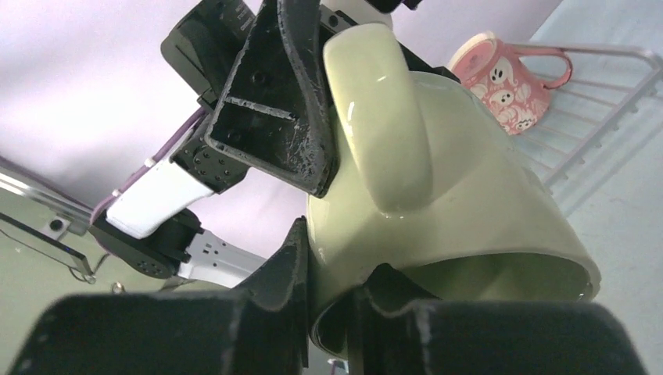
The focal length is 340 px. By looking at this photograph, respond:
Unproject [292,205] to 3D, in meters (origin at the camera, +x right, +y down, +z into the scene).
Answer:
(-0.102, 0.044, 0.828)

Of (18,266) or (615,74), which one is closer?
(615,74)

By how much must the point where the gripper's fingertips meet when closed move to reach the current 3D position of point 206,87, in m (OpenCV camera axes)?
(-0.095, -0.093, 0.104)

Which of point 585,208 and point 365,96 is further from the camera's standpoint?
point 585,208

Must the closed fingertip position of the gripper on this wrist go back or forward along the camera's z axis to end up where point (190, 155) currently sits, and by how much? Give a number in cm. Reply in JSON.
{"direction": "forward", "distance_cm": 15.0}

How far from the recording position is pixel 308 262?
0.106 meters

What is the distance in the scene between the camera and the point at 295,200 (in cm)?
82.2

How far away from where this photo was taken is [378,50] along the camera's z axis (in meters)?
0.089

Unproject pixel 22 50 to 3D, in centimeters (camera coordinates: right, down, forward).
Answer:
(-56.0, -24.6, 60.0)

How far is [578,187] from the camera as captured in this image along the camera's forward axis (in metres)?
0.416

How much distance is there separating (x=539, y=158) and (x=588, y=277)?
447 millimetres

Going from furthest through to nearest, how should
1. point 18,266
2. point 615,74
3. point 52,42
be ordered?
1. point 18,266
2. point 52,42
3. point 615,74

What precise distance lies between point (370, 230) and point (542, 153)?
48.9cm

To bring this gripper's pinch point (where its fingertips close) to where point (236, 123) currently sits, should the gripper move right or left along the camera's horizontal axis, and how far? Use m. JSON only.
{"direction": "left", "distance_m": 0.044}

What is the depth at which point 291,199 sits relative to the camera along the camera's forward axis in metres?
0.818

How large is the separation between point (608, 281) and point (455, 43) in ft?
1.797

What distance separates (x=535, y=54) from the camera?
1.456 feet

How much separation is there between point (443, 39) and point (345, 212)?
0.716 meters

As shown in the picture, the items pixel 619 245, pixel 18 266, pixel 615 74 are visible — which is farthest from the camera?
pixel 18 266

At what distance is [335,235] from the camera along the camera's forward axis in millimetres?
104

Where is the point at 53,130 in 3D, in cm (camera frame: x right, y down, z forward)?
(-56.3, -11.4, 66.9)

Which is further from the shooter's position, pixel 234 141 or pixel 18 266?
pixel 18 266

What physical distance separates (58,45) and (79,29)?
5.2cm

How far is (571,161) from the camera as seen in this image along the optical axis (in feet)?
1.263

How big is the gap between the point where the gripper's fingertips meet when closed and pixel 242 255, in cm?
40.6

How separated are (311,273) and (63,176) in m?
0.835

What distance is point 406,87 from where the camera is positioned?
89 mm
